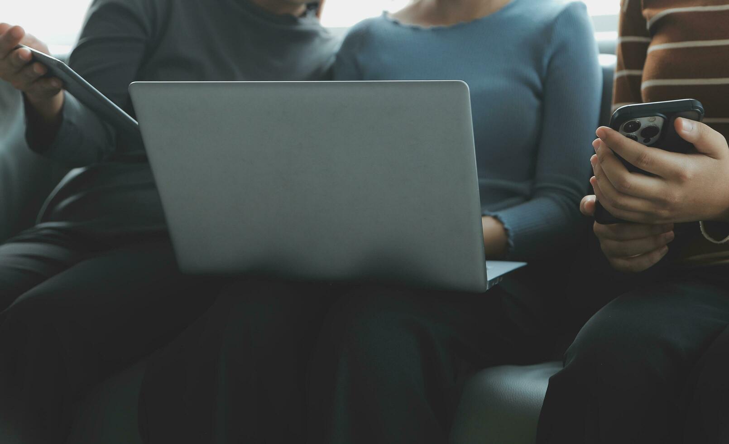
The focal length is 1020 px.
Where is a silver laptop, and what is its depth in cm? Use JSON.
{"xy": [319, 180], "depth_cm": 104.3}
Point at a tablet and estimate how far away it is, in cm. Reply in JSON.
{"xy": [87, 93], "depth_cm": 121.3}
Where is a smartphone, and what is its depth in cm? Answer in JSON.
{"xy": [652, 133], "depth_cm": 101.2}
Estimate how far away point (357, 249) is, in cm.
107.8
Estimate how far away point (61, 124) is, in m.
1.38
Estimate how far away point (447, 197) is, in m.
1.01
